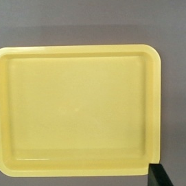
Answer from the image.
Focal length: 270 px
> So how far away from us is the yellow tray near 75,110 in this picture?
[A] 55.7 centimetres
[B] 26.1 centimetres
A
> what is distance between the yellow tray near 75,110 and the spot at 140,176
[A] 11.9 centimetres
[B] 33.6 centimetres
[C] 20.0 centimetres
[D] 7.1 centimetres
C
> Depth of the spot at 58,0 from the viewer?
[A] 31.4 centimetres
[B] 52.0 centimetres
B
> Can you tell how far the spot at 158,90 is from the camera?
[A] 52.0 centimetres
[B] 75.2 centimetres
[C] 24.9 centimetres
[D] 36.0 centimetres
A
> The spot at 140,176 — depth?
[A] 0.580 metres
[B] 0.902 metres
A
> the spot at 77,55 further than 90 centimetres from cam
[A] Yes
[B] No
B
